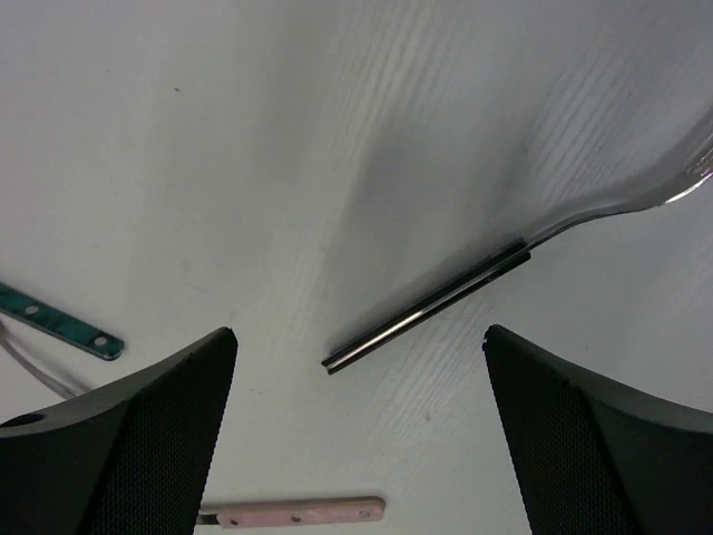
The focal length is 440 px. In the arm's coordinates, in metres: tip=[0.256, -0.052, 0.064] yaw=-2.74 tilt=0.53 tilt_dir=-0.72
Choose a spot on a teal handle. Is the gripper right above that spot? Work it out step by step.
Teal handle: pixel (18, 305)
Spot straight below the gripper: (392, 268)
Offset right in the image ≈ -0.220 m
Offset up in the image ≈ -0.042 m
Image right, in the arm's axes = (cos(yaw), sin(yaw)) = (cos(-2.74), sin(-2.74)) = (-0.920, -0.391)
Image up, in the arm's axes = (-sin(yaw), cos(yaw)) = (0.391, -0.920)
Move = offset right × image right + offset up × image up = -0.220 × (-0.920, -0.391) + (-0.042) × (0.391, -0.920) = (0.186, 0.125) m
New position = tip + move = (0.256, -0.052) + (0.186, 0.125) = (0.442, 0.073) m
Distance to move = √(0.186² + 0.125²) = 0.224 m
Lined up (within 0.02 m)? 0.224 ≥ 0.02, so no
